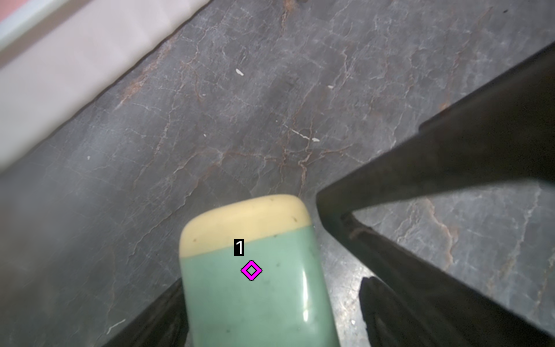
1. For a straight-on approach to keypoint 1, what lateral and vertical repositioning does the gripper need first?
0.8 cm left, 2.9 cm up
